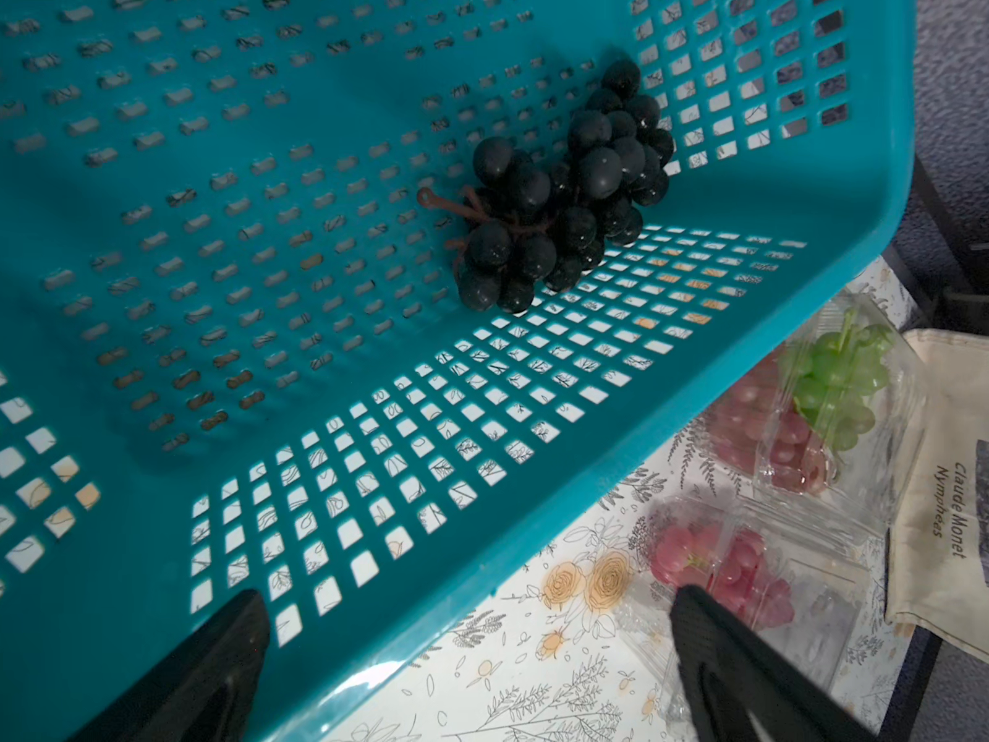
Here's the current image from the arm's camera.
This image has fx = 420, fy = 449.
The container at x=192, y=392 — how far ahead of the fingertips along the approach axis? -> 77 millimetres
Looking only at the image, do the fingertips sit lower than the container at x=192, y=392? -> yes
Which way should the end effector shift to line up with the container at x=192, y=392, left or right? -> left
